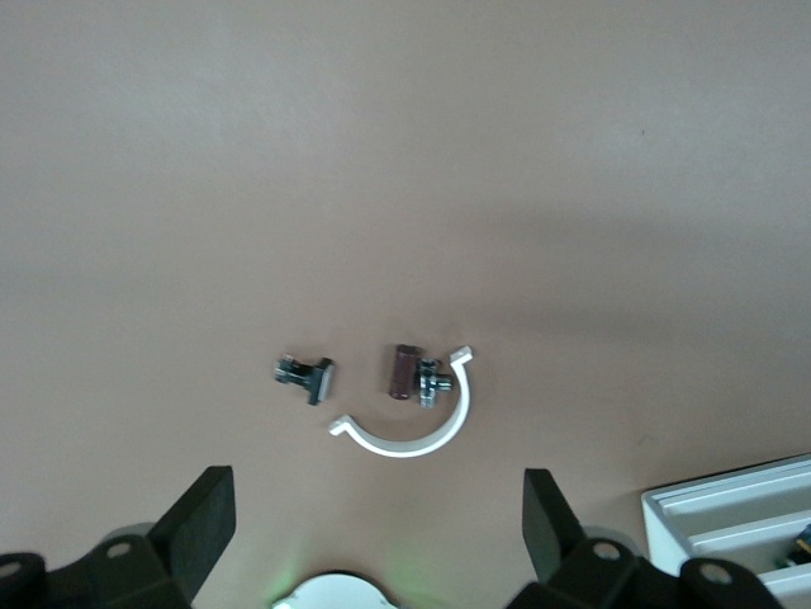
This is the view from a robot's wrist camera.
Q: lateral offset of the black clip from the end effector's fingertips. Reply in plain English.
Lining my fingers up with the black clip takes a sideways move of 11.3 cm left.
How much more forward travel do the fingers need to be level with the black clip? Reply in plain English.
The forward distance from the fingertips along the approach axis to the black clip is 42.1 cm.
